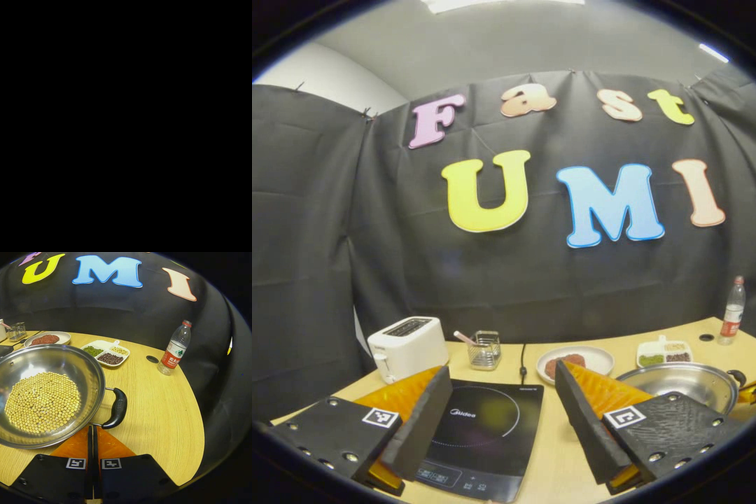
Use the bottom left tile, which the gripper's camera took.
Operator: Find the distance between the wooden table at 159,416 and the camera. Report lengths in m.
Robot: Roughly 0.250 m.
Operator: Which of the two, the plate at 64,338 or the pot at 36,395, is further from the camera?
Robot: The plate.
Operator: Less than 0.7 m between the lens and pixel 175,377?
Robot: Yep.
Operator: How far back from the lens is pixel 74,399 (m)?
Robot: Roughly 0.207 m.
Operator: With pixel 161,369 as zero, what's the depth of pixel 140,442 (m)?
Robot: Roughly -0.213 m.
